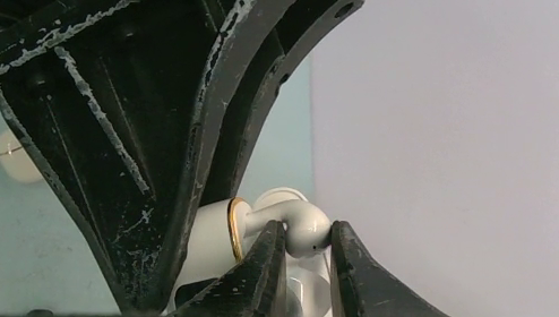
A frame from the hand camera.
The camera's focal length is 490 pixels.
From where this photo was taken, how far away is the spot at (369, 217)?
A. 1144 mm B. 815 mm
B
What is the true 3D distance from the spot at (438, 282) to the spot at (369, 217)?
A. 154 mm B. 309 mm
A
What's the depth to the spot at (397, 9)?
A. 887 mm B. 1284 mm C. 424 mm D. 613 mm
A
The spot at (1, 238) — depth?
A. 372 mm B. 128 mm C. 635 mm D. 219 mm
A
distance the spot at (1, 238) and the spot at (397, 9)
A. 745 mm B. 170 mm C. 356 mm
A
